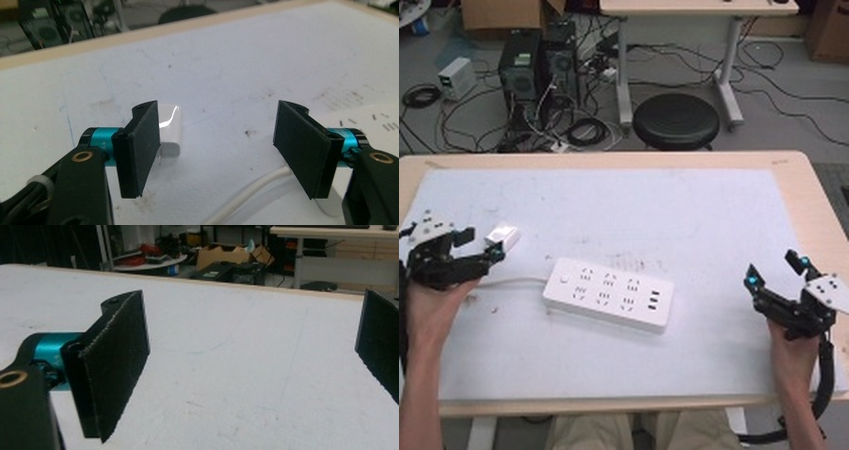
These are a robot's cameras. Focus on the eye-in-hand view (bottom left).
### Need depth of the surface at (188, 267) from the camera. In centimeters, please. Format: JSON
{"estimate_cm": 327.7}

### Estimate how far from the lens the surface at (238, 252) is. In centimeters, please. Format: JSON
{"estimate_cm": 251.1}

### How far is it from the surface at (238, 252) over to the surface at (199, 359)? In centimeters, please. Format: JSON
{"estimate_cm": 238.9}

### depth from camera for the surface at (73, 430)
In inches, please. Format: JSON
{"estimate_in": 8.2}

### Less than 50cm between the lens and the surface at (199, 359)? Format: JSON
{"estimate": true}

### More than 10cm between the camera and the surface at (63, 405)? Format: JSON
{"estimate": true}

